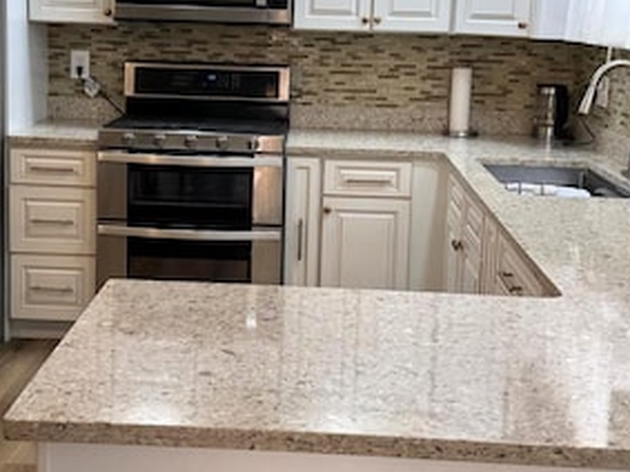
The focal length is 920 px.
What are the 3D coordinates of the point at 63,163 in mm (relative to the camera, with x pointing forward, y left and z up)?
(3655, 1016, 293)

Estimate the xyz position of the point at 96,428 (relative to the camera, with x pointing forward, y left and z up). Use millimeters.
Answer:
(1163, 275, -241)

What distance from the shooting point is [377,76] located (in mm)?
4127

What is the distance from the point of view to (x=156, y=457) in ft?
3.99

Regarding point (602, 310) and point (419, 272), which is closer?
point (602, 310)

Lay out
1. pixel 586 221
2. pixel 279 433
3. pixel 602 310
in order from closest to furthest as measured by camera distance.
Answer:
pixel 279 433
pixel 602 310
pixel 586 221

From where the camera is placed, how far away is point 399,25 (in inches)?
150

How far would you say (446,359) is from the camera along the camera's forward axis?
1.42 metres

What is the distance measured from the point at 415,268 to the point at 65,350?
2.49 m

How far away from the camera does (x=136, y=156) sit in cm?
358

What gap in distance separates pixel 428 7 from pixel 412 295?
2289mm

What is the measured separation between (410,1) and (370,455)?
2894 mm

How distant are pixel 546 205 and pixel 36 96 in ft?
7.83

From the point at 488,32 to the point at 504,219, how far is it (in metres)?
1.52

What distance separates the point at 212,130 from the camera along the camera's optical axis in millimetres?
3629

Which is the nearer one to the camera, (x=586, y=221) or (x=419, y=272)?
(x=586, y=221)

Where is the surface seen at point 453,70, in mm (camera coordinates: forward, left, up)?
(4072, -610, 739)

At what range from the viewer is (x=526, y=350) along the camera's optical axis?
4.87 ft

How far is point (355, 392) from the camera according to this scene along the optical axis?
129 centimetres

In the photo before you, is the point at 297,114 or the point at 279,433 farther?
the point at 297,114

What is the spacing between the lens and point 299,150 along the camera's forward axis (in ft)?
12.0

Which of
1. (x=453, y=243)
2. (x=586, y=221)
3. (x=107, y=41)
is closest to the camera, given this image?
(x=586, y=221)

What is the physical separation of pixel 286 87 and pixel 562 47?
1.24 metres
